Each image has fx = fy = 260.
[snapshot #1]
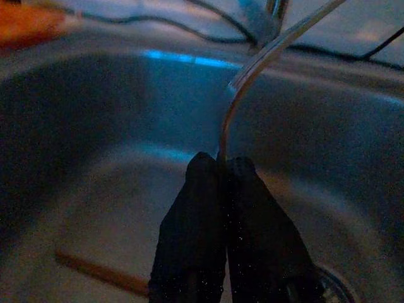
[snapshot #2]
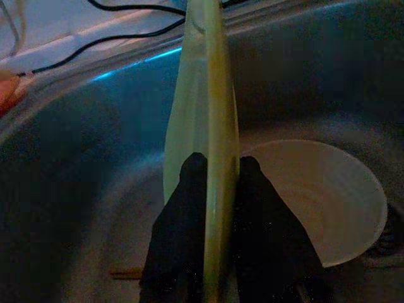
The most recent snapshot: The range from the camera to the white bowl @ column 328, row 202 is 27.0cm.
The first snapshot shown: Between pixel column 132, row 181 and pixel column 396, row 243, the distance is 33.3cm.
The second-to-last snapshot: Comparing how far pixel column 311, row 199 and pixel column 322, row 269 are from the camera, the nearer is pixel column 322, row 269.
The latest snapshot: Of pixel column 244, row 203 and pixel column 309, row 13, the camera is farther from pixel column 309, row 13.
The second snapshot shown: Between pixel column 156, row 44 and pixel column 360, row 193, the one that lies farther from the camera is pixel column 156, row 44.
